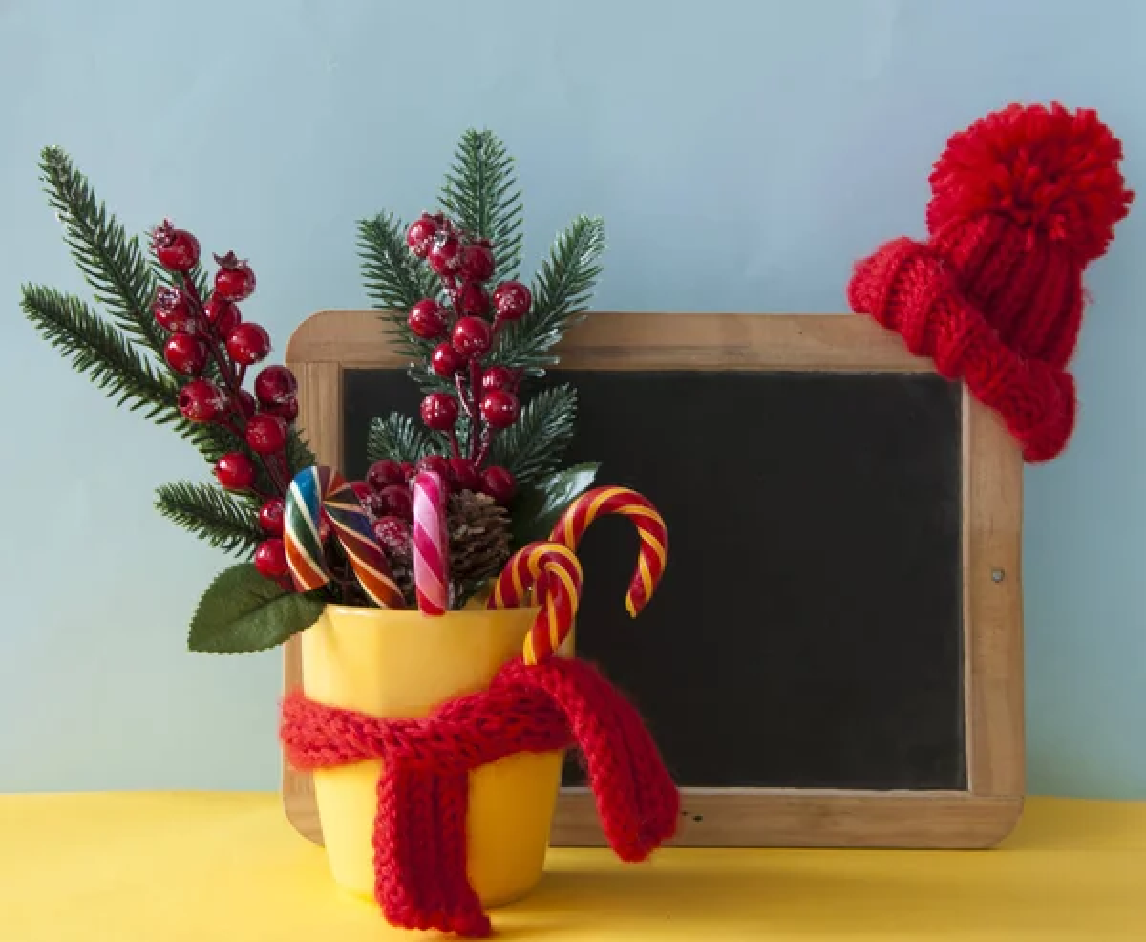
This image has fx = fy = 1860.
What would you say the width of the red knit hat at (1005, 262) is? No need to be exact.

The red knit hat at (1005, 262): about 0.07 metres.

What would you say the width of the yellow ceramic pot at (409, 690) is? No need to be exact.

The yellow ceramic pot at (409, 690): about 0.09 metres.

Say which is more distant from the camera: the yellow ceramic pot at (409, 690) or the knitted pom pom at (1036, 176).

I think the knitted pom pom.

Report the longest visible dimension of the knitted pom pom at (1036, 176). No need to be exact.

Roughly 0.08 metres.

